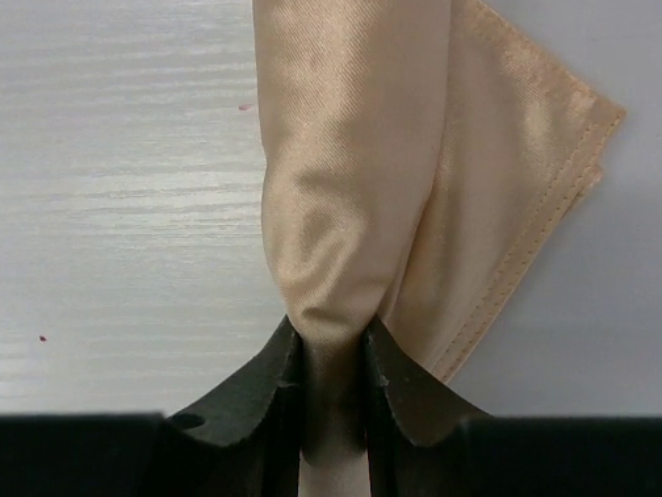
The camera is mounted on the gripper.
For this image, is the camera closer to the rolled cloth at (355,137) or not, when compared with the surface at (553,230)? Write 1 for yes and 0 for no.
1
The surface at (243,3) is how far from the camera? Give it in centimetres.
~13.0 centimetres
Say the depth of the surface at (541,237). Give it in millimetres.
~139 millimetres
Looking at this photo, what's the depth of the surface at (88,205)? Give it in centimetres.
~14.8 centimetres
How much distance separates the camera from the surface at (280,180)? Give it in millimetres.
~117 millimetres
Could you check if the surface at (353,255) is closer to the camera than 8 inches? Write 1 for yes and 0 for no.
1
